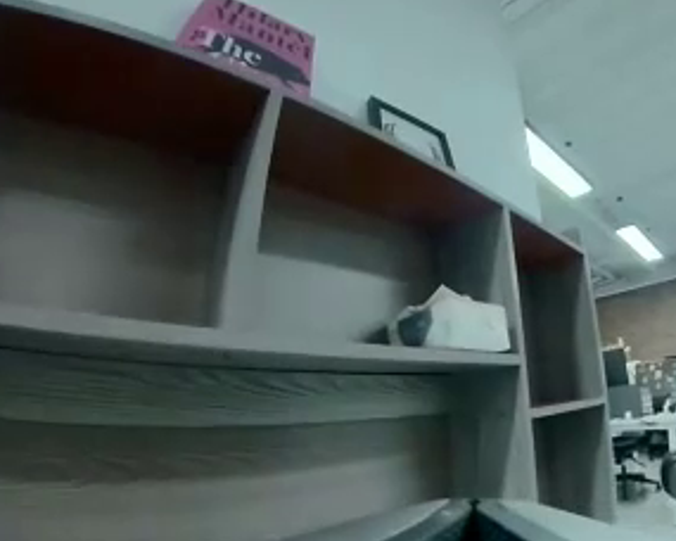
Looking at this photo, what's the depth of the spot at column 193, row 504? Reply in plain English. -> 29.2 cm from the camera.
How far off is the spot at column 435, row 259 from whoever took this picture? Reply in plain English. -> Estimated at 52.3 cm.
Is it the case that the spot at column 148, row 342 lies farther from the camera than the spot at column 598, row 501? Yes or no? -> no
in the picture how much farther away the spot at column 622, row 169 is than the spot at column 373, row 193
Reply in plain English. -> Roughly 187.3 cm.
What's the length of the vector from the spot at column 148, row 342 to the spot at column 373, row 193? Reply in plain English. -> Somewhere around 30.9 cm.
